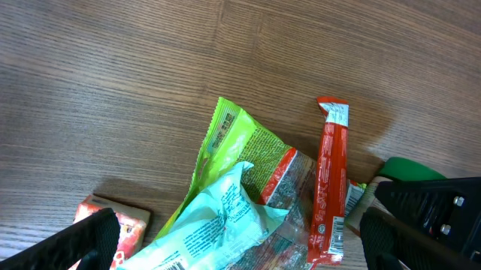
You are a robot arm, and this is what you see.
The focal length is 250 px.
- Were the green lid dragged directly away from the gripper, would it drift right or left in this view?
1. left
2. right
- 2.
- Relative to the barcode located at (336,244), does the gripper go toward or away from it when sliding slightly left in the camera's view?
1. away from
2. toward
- 1.
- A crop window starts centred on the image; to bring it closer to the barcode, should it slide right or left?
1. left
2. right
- 2.
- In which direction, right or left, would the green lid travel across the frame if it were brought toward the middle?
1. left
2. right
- 1.
